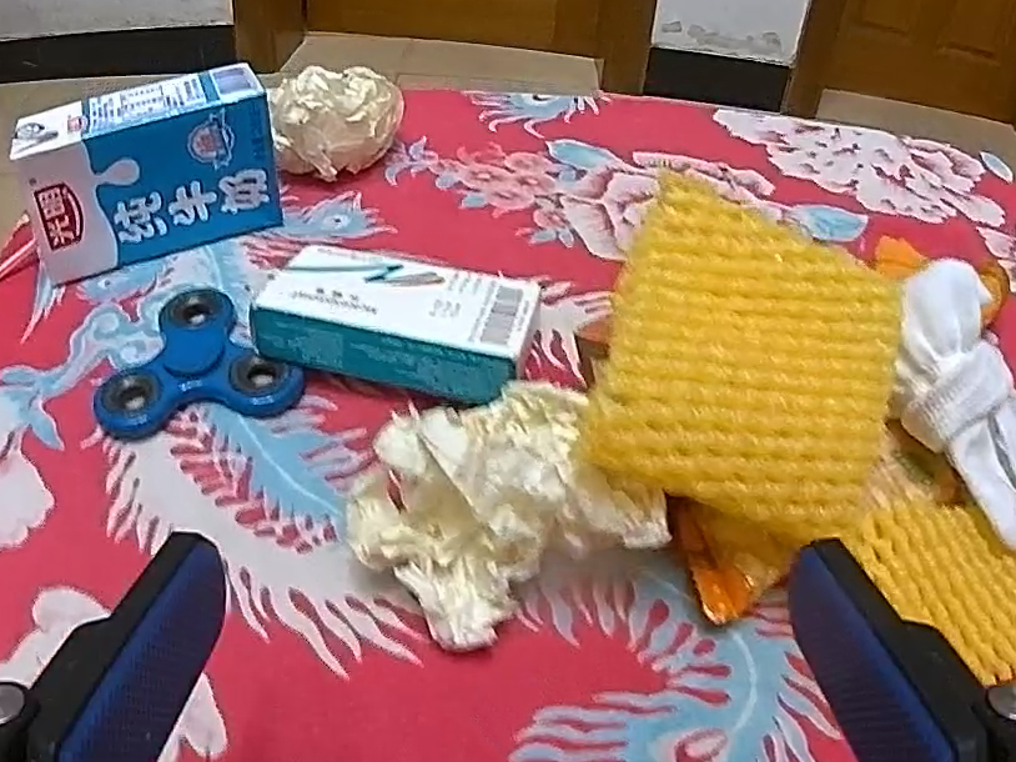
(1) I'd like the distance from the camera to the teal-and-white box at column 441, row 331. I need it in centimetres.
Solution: I'd estimate 24 cm.
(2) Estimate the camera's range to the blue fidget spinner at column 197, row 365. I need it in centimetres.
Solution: Roughly 24 cm.
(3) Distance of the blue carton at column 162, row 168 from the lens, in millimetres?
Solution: Depth: 279 mm.
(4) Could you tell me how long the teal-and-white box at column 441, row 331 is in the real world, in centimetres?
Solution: Best guess, 9 cm.
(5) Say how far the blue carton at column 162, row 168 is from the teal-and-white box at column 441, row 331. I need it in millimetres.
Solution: Close to 140 mm.
